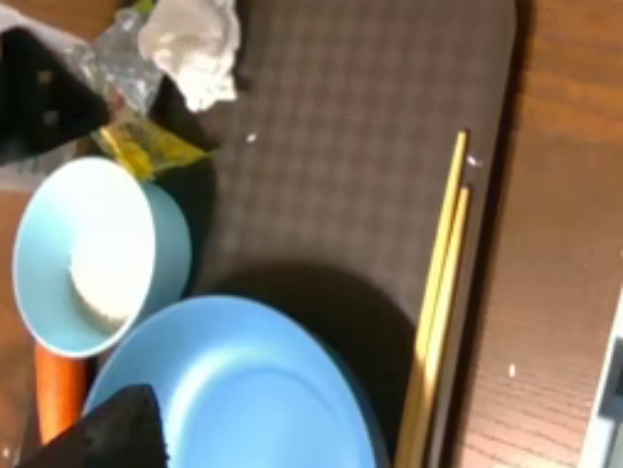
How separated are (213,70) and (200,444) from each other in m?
0.23

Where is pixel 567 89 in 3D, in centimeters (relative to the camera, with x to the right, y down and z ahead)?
(13.4, -7.5, 40.1)

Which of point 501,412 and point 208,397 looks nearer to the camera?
point 501,412

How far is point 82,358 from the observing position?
1.830ft

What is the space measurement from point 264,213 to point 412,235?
0.10 metres

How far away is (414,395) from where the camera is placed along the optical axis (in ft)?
1.40

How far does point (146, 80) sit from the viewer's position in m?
0.55

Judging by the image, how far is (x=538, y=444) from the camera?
1.301 ft

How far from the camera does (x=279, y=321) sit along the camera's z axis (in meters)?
0.43

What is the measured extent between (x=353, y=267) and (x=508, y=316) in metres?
0.10

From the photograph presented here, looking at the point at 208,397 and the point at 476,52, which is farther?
the point at 208,397

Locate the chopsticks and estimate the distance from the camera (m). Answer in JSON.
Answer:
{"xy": [434, 309], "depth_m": 0.426}

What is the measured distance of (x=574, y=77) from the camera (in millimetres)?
399

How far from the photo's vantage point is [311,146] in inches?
19.12

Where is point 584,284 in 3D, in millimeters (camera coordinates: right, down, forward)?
(137, 26, 389)

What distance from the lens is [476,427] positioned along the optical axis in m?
0.42

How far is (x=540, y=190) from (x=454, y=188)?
4.7 cm

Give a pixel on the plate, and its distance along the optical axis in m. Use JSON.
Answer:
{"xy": [222, 454], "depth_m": 0.498}

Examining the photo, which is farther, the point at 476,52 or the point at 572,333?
the point at 476,52
